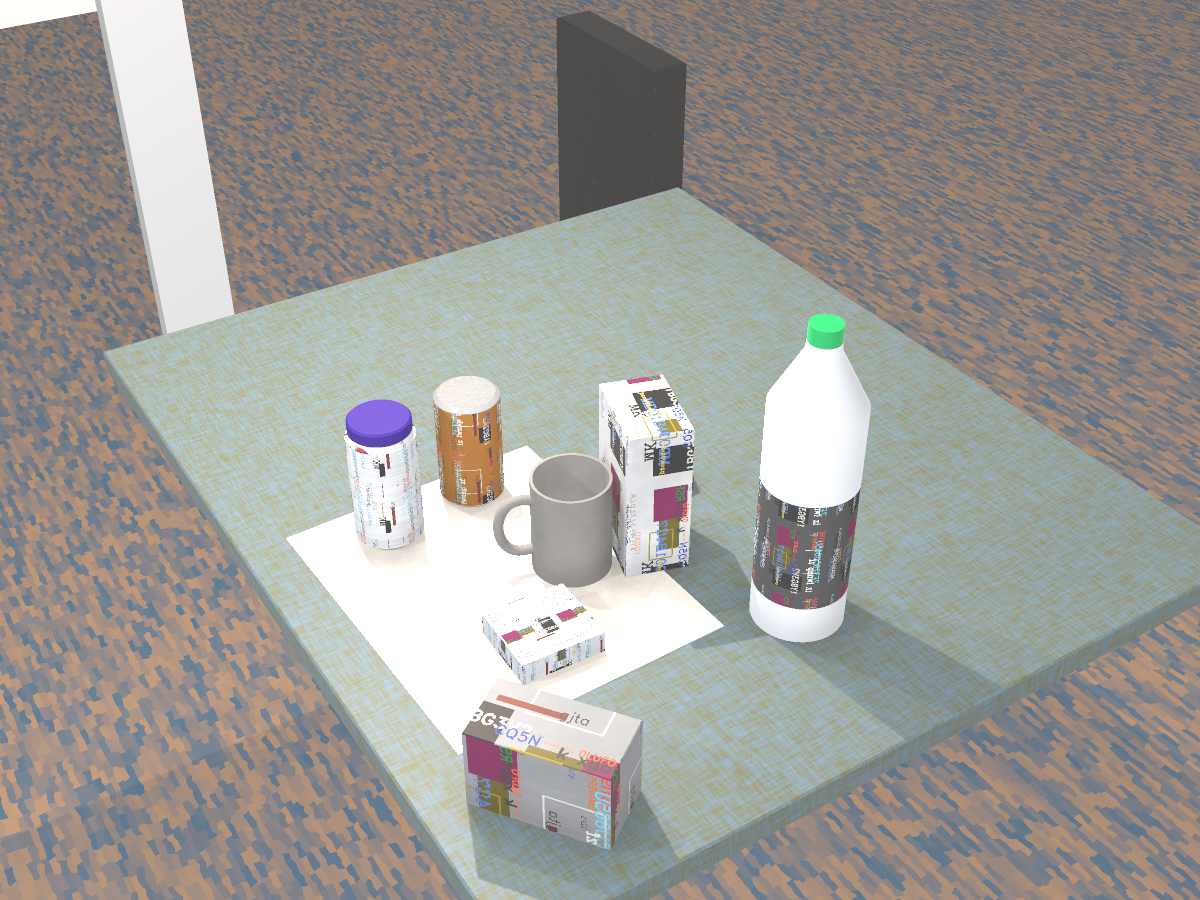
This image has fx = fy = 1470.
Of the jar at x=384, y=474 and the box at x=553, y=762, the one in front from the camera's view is the box.
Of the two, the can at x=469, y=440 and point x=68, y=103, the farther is point x=68, y=103.
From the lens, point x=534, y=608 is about 1.34 m away.
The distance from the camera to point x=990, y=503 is 1.50 m.
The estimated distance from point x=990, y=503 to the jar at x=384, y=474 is 0.62 m.
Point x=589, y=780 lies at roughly 1.11 m from the camera.
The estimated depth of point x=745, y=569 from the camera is 1.42 m.
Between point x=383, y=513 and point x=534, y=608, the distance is 0.18 m.
